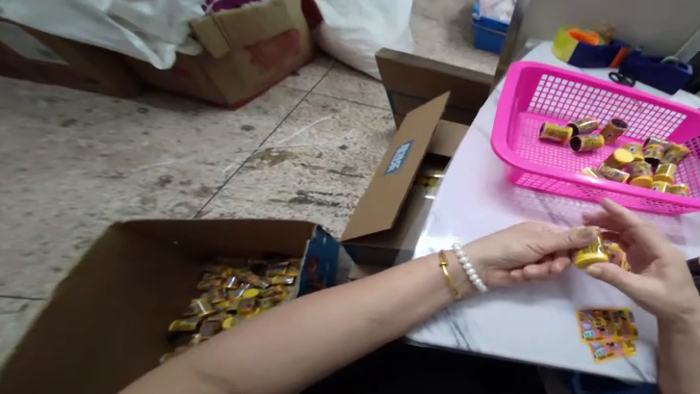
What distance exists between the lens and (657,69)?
1.529ft

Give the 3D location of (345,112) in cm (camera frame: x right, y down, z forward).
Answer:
(-1.3, -45.6, 148.8)

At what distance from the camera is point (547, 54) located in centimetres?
55.2

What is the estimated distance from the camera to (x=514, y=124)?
43.3cm

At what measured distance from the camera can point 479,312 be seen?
0.290 m

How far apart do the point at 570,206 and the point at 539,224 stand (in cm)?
11.4

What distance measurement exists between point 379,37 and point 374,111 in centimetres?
38.5

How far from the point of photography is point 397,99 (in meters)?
1.088

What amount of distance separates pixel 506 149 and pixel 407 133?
544 mm

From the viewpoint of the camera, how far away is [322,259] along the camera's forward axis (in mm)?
852

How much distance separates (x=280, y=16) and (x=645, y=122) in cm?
128.8

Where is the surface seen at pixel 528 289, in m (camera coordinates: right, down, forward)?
(0.167, 0.131, 0.288)

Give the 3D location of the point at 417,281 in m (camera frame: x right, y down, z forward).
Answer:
(0.047, 0.092, 0.267)

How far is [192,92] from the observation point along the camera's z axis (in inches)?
58.60

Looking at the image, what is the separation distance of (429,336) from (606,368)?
186 mm

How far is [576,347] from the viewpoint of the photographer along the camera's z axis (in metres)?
0.247

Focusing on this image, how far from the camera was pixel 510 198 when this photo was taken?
36.0 centimetres

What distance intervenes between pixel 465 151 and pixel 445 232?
148mm
